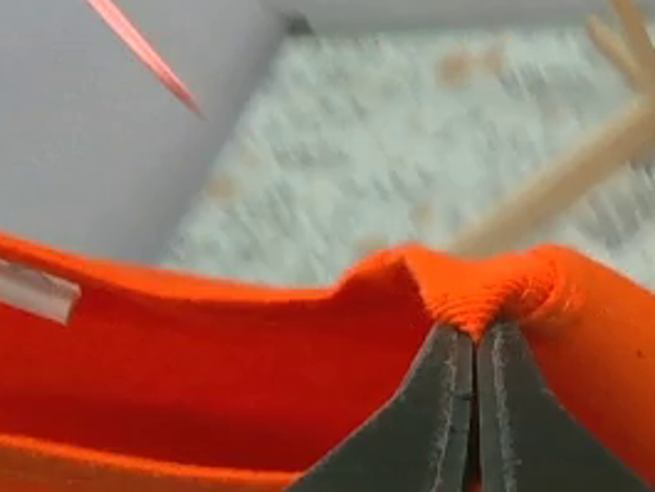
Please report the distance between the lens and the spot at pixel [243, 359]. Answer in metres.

Approximately 0.180m.

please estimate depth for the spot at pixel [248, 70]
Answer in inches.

Approximately 42.2in.

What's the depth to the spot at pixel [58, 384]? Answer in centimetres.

Approximately 19.6cm.

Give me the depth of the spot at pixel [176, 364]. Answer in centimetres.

Approximately 18.6cm.

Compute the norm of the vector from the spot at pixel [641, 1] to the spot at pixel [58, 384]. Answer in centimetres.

Approximately 69.1cm.

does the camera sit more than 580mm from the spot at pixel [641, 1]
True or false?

True.

